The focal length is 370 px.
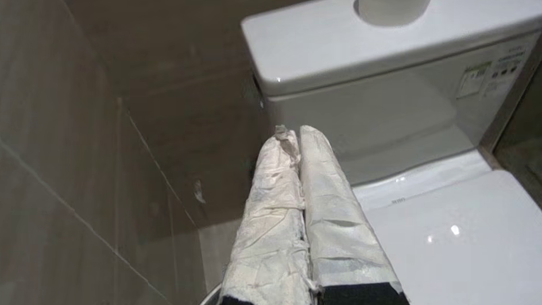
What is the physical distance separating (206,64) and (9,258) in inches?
19.75

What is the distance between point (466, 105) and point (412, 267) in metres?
0.282

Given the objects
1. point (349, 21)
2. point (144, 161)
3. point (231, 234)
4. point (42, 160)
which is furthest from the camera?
point (231, 234)

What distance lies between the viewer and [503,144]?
1155mm

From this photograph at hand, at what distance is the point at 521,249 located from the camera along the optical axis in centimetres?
61.1

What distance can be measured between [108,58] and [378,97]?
1.512 feet

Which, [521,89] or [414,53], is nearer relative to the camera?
[414,53]

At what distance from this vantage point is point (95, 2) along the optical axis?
570 mm

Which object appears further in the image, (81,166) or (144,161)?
(144,161)

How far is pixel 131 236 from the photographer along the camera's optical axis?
0.619m

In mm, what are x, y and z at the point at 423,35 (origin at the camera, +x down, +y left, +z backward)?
(-157, -205, -511)

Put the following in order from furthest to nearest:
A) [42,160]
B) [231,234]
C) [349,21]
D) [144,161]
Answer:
1. [231,234]
2. [144,161]
3. [349,21]
4. [42,160]

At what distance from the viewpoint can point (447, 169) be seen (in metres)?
0.734

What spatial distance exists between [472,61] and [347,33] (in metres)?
0.185

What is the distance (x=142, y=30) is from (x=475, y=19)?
507 mm

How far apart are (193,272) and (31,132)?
0.700 m

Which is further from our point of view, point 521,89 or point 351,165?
point 521,89

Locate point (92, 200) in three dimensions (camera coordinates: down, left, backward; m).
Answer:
(0.066, 0.243, -0.501)

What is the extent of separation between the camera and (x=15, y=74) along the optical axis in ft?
1.256

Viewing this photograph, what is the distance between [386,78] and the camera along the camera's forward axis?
52.1cm

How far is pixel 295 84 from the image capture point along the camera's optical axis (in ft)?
1.610

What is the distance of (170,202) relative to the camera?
0.958 meters

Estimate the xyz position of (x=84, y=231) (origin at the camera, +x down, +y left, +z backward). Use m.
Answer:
(0.099, 0.232, -0.456)
